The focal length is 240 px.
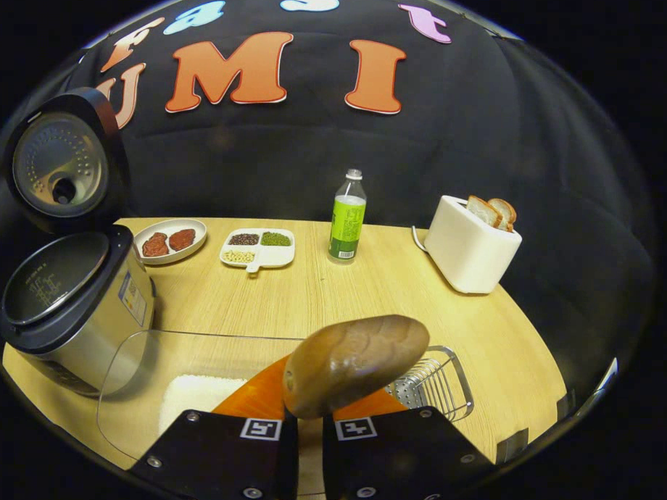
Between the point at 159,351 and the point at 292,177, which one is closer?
the point at 159,351

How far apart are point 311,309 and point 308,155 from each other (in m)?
0.489

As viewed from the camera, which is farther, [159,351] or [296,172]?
[296,172]

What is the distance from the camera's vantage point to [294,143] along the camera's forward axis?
1.929 feet

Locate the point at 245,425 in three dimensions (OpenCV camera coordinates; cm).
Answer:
(-3.0, 7.6, 5.8)

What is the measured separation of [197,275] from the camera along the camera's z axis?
41.1cm

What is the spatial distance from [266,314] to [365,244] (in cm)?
34.1

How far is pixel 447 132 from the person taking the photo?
589mm

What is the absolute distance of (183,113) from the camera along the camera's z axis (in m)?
0.458

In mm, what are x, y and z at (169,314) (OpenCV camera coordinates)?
(-273, 125, 304)

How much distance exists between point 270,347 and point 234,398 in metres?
0.126

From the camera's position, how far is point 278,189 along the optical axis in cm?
66.5

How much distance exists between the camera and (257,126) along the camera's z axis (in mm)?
539

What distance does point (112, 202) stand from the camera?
56.1cm

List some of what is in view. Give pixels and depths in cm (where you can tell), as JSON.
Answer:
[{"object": "green bottle", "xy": [348, 217], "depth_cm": 44.4}, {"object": "wire chopstick holder", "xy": [438, 384]}, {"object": "wooden spoon", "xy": [354, 361]}, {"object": "open rice cooker", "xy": [72, 301]}]

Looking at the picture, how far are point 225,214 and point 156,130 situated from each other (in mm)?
416

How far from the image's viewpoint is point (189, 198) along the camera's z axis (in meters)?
0.636

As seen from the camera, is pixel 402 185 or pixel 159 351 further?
pixel 402 185
